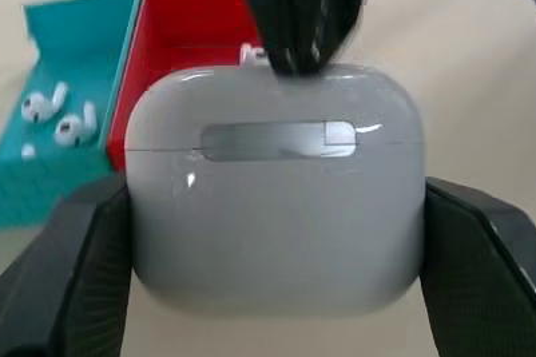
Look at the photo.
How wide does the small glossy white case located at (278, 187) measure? ~0.049 m
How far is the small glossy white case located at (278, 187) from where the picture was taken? ~0.085 m
